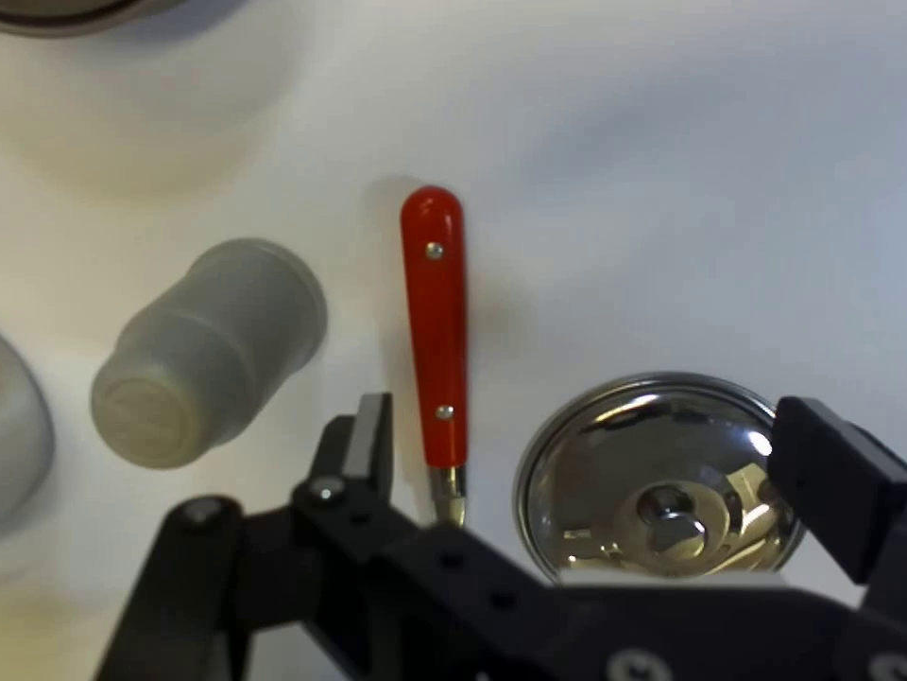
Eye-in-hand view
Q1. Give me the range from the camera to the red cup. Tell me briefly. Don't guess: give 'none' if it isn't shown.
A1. none

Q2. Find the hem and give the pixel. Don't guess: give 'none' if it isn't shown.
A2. none

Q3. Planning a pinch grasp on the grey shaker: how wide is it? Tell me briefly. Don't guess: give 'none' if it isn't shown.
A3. Side to side, the width of the grey shaker is about 1.5 inches.

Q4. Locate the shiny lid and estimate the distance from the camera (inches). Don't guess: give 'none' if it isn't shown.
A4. column 646, row 463, 8.5 inches

